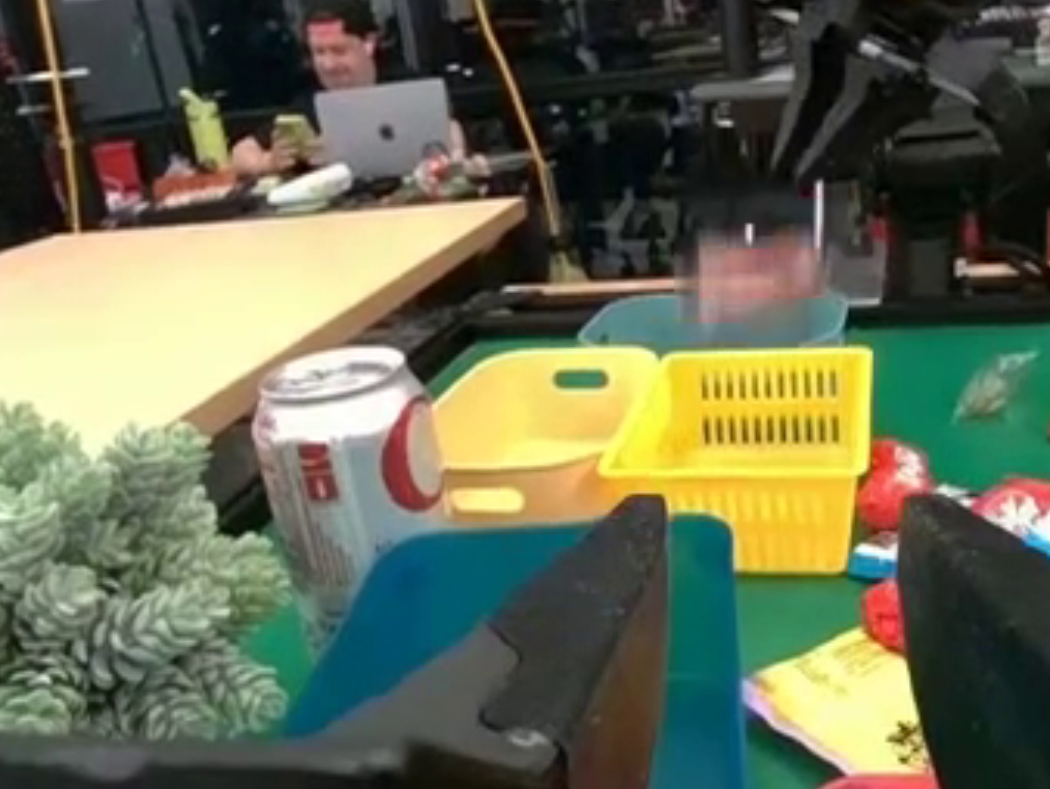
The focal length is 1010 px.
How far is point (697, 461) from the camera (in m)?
0.551
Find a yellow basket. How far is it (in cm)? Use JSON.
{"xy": [744, 442], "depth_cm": 56.0}
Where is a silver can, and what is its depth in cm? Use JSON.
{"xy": [349, 451], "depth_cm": 35.8}
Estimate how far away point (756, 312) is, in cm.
60.6
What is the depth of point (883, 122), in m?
0.547
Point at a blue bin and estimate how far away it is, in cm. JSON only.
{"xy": [632, 315], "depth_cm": 66.6}
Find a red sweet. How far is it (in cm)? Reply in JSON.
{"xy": [874, 607], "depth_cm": 38.3}
